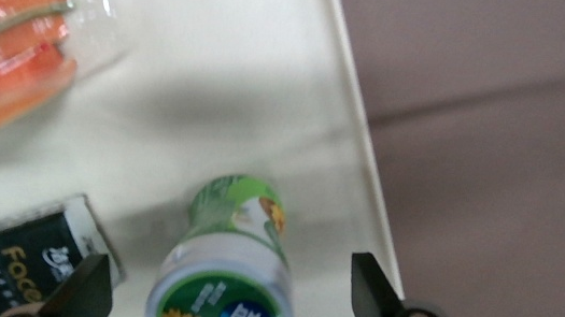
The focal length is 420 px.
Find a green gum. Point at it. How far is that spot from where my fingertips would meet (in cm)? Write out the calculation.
Where the fingertips would meet: at (234, 258), depth ≈ 15.5 cm
Green gum: at (223, 308), depth ≈ 14.4 cm
Forward = object depth - fingertip depth = 14.4 - 15.5 = -1.1 cm
Right of the fingertips ≈ -0.3 cm
Down from the fingertips ≈ 1.4 cm
Total distance = √(forward² + right² + down²) = √((-1.1)² + (-0.3)² + 1.4²) = 1.8 cm
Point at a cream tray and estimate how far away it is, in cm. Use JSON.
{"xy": [234, 17], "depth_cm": 20.1}
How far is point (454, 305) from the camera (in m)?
0.239
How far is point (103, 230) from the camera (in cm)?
23.0
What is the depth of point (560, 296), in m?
0.236
